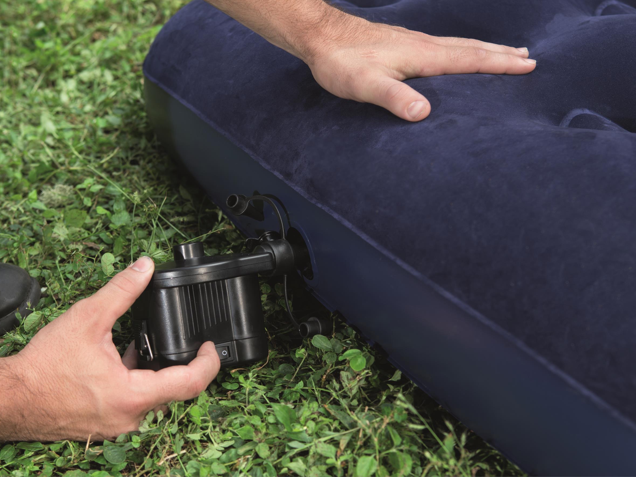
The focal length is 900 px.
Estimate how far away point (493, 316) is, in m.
0.575
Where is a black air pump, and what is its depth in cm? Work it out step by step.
Location: (216, 296)
Edge pixels: (139, 353), (302, 243)
Size in pixels = √((302 - 139)² + (353 - 243)²) = 197 px
Physical size ≈ 14.9 cm
Distance = focal length × physical size / size in pixels = 900 × 14.9 / 197 = 68.1 cm
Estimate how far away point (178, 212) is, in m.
0.926
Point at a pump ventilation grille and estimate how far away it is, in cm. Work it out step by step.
Location: (204, 306)
Edge pixels: (183, 332), (225, 280)
Size in pixels = √((225 - 183)² + (332 - 280)²) = 67 px
Physical size ≈ 5.0 cm
Distance = focal length × physical size / size in pixels = 900 × 5.0 / 67 = 67.2 cm
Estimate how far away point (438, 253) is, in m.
0.602
